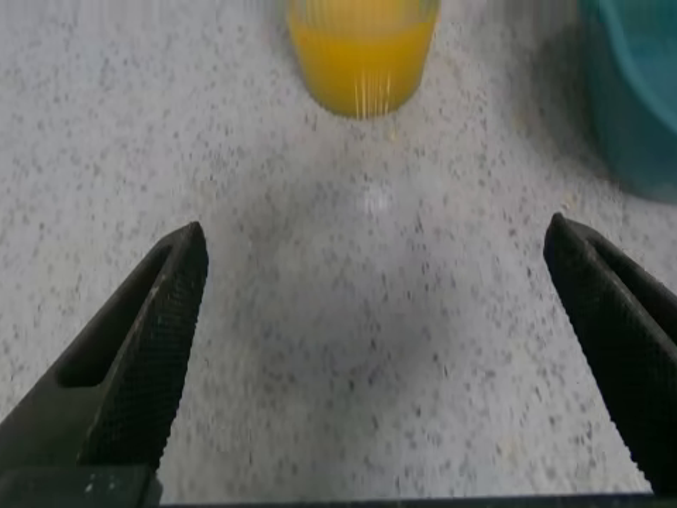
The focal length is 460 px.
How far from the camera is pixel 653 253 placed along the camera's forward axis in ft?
0.739

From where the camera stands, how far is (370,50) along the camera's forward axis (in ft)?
0.680

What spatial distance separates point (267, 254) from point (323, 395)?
3.01 inches

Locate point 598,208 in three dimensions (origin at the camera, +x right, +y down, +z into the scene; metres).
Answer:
(0.136, -0.024, 0.235)

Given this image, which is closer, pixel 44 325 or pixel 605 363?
pixel 605 363

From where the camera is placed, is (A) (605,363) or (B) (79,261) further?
(B) (79,261)

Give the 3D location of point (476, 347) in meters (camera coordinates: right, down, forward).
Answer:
(0.065, 0.045, 0.216)

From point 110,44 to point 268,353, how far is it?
227 millimetres

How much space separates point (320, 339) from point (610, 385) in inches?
5.49

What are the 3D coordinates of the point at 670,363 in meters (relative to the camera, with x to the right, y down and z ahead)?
(0.061, 0.020, 0.082)

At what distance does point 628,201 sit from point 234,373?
21.9cm

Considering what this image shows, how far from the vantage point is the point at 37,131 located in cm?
27.3

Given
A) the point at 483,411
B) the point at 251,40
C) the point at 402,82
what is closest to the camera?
the point at 483,411

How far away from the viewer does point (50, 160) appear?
266mm

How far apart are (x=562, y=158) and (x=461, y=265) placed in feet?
0.277

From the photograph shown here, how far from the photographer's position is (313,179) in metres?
0.251

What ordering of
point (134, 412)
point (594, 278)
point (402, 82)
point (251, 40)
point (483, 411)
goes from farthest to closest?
point (251, 40)
point (402, 82)
point (483, 411)
point (594, 278)
point (134, 412)

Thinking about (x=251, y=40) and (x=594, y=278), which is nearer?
(x=594, y=278)

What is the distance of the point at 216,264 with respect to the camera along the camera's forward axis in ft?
0.780

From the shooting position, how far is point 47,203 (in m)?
0.256

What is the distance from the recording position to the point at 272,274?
0.234 m

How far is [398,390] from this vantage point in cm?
21.1

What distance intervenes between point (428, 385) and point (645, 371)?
129 millimetres
